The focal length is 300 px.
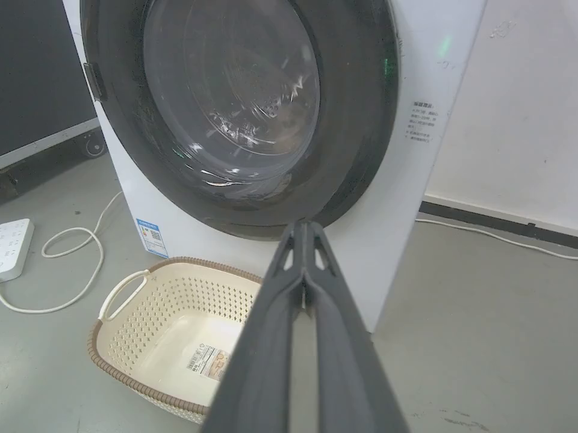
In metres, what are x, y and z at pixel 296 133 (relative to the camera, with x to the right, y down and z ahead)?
(0.012, -0.133, 0.468)

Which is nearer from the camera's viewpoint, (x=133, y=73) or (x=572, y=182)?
(x=133, y=73)

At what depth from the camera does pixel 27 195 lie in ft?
3.54

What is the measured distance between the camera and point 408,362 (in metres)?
0.60

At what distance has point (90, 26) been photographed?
430 mm

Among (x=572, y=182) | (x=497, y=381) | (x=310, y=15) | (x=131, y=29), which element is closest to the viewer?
(x=310, y=15)

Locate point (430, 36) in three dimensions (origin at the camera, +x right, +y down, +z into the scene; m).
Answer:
(0.150, -0.191, 0.300)

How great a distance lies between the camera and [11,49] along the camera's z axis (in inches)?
34.40

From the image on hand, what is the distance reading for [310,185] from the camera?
1.381 feet

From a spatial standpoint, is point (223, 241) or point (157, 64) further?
point (223, 241)

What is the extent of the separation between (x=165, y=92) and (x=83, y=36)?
5.33 inches

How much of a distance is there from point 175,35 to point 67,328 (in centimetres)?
64.5

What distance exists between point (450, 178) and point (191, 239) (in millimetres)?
789

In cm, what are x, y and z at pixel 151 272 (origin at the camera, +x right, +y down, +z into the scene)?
(-27.0, 11.0, 58.1)

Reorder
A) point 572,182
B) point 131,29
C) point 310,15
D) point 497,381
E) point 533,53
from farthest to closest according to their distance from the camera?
1. point 572,182
2. point 533,53
3. point 497,381
4. point 131,29
5. point 310,15

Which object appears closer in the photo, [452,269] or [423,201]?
[452,269]

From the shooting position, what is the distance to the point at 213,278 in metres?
0.61

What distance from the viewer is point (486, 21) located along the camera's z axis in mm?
671

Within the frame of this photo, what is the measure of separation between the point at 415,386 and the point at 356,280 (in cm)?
24.6

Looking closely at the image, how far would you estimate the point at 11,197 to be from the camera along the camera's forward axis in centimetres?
104.9

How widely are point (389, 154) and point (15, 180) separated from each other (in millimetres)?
1324

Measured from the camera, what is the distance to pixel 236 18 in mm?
402

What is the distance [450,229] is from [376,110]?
773 mm
